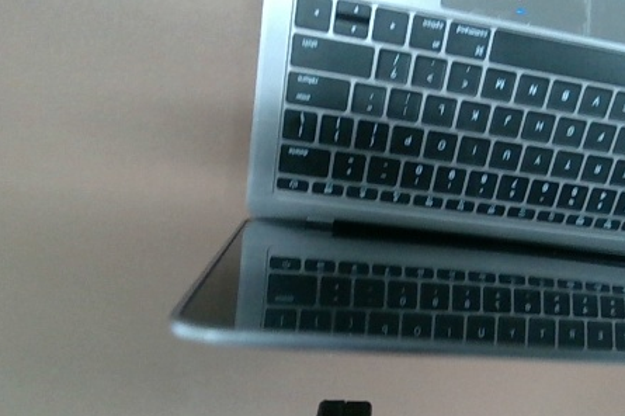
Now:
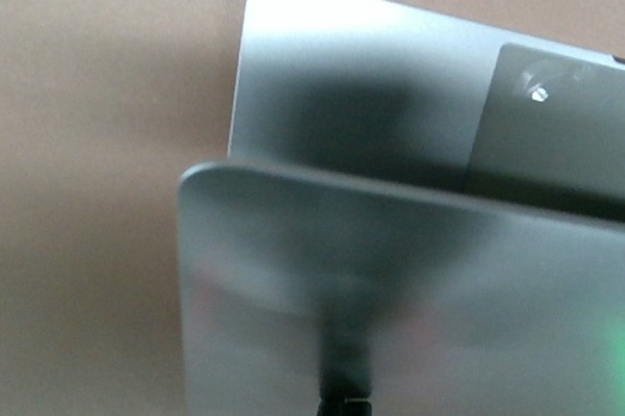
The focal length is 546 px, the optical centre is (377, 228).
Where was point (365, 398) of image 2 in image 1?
moved
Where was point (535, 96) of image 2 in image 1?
out of view
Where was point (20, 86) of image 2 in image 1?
out of view
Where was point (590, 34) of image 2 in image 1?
out of view
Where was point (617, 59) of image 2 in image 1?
out of view
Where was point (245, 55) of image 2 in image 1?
out of view
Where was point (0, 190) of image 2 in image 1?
out of view
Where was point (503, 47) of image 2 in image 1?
out of view
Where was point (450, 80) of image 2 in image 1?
out of view
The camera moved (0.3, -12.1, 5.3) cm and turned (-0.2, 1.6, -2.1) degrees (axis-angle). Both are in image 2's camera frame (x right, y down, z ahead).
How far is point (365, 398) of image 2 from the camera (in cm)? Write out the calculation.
In image 1: it moved, so can't triangulate
Depth ≈ 17.1 cm
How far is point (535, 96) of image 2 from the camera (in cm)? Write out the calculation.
In image 1: out of view, so can't triangulate
Depth ≈ 19.1 cm
